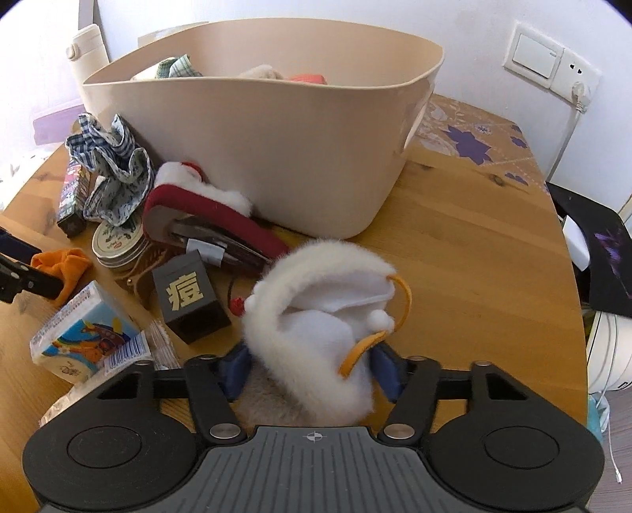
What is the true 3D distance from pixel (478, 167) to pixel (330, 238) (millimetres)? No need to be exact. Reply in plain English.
approx 200 millimeters

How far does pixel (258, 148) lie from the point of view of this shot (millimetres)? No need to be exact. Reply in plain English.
Pixel (258, 148) sits about 140 millimeters away.

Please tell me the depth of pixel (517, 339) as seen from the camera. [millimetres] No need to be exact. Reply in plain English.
The depth is 165 millimeters.

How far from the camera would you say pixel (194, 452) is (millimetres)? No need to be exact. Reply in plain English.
Roughly 49 millimeters.

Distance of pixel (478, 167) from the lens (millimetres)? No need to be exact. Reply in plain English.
It's 262 millimeters away.

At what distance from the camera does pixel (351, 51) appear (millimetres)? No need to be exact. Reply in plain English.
Looks like 224 millimeters.

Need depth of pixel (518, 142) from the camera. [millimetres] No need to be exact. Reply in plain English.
Maybe 306 millimeters.

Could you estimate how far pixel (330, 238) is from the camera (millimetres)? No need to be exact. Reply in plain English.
That's 195 millimeters.

